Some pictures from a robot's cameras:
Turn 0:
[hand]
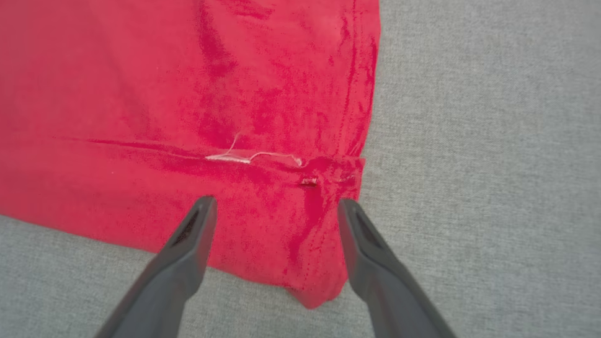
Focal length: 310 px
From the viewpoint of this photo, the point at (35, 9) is 24.3 centimeters away.
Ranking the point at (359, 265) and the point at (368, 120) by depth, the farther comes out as the point at (368, 120).
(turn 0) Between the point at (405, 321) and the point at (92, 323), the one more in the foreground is the point at (405, 321).
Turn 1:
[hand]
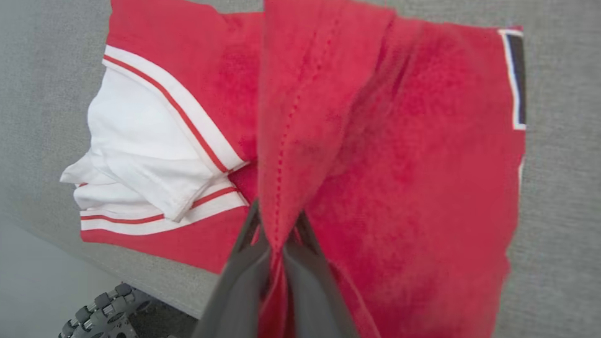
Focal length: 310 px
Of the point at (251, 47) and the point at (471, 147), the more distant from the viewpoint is the point at (251, 47).
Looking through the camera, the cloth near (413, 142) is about 16.8 centimeters away.
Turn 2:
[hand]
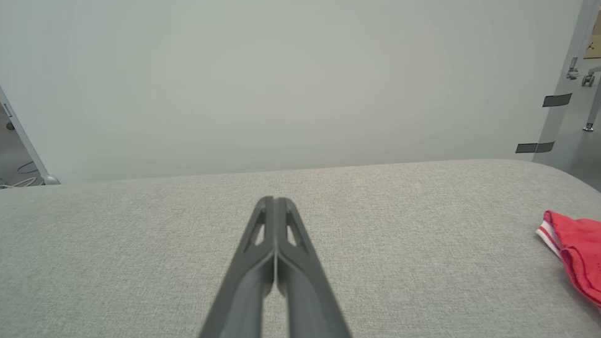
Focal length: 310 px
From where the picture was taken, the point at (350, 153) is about 67.7 centimeters away.
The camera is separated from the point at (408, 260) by 28.7 centimeters.
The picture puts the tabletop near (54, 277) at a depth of 27.6 centimeters.
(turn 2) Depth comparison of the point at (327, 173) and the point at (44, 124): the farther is the point at (44, 124).
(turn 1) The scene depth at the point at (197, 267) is 20.7 centimeters.
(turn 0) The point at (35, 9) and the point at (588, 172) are 43.2 centimeters apart.
